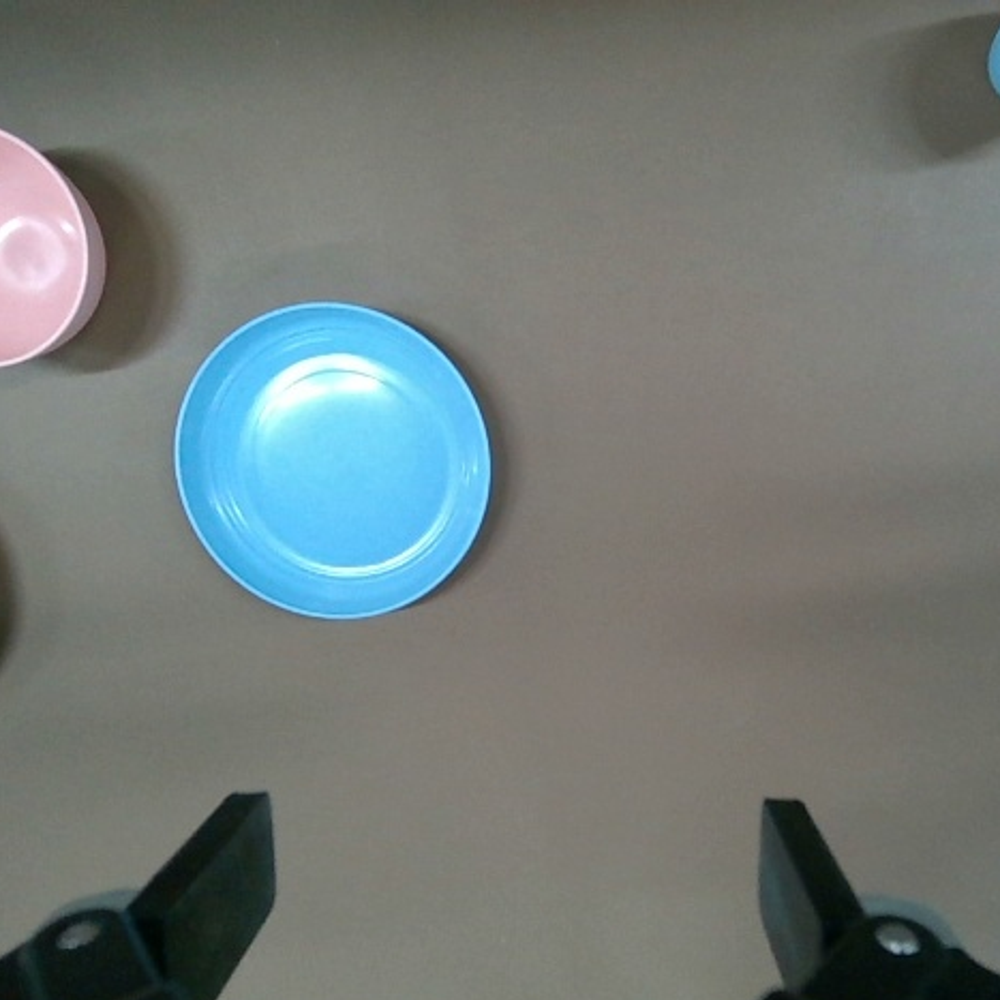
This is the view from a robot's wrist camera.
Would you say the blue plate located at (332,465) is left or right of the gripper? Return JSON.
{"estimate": "left"}
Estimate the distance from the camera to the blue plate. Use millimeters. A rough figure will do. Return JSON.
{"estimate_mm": 535}
